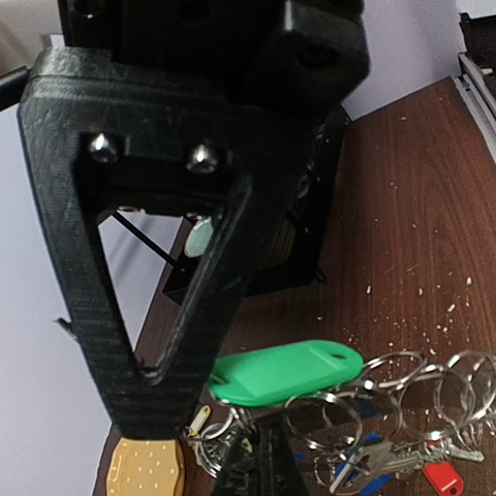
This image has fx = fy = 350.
Question: Hooking the red-tagged key located at (443, 475) and towing it leftward across the picture would take it which way, toward the centre or away from the centre?
Answer: toward the centre

Question: If this photo were flipped vertically, which side of the red-tagged key located at (443, 475) would the green-tagged key located at (261, 377) appear on, left or right?
Answer: left

